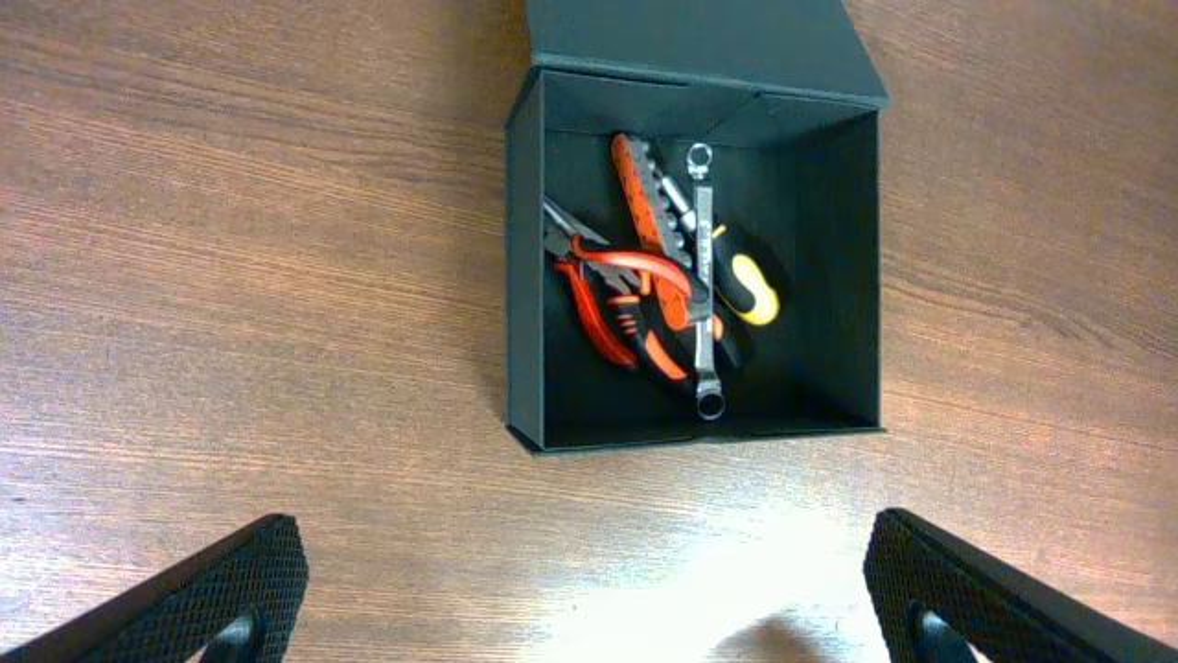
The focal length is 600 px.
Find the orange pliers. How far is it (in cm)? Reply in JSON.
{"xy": [575, 245], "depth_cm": 34.1}
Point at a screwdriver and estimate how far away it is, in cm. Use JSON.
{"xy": [746, 293], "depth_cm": 36.4}
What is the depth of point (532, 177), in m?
0.29
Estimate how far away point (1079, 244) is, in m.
0.49
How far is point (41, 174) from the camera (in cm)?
28.8
